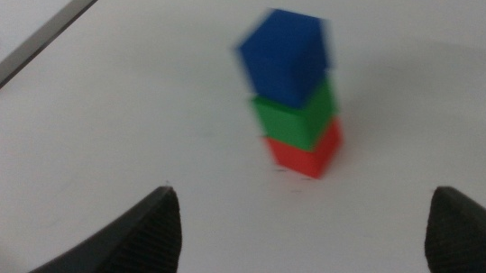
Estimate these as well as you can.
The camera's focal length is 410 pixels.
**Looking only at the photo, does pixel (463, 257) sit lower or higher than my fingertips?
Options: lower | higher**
lower

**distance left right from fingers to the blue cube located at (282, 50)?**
left by 0.7 cm

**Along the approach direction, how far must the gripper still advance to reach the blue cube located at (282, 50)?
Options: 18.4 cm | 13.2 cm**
18.4 cm

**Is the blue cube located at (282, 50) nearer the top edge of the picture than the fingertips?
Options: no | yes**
yes

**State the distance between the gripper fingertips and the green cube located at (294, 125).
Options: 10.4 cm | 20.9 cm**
20.9 cm

